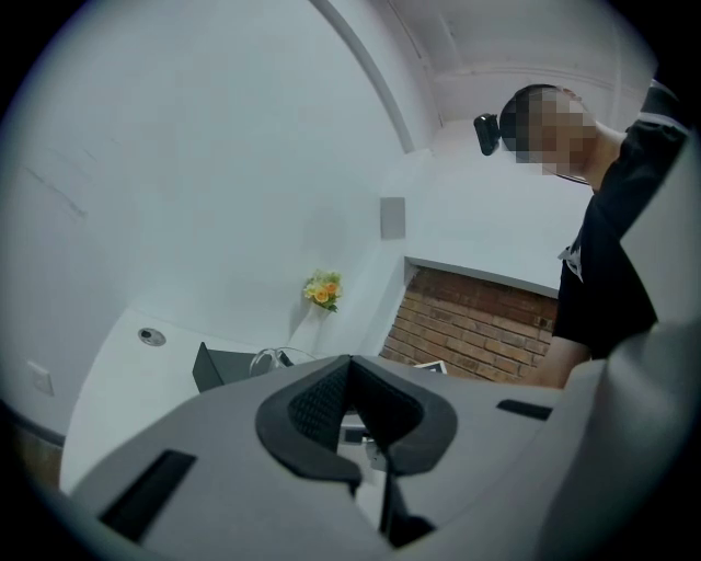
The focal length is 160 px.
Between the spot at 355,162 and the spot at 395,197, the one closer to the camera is the spot at 355,162.
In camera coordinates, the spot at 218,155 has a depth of 11.7 inches.
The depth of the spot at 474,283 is 28.7 inches.
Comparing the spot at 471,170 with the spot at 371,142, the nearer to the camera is the spot at 371,142.
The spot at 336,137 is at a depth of 21.2 inches.
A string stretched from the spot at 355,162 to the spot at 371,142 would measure 7.4 inches.
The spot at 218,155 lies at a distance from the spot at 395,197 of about 29.0 inches.
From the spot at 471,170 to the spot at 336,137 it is 34.9 inches.
